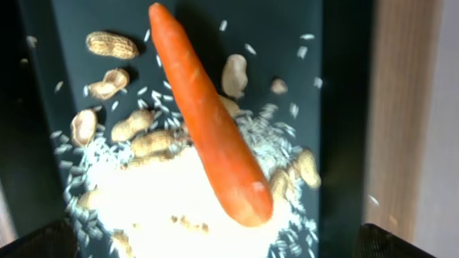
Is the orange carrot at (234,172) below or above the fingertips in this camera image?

above

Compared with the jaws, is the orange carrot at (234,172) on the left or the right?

right

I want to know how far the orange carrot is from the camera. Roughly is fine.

158 mm

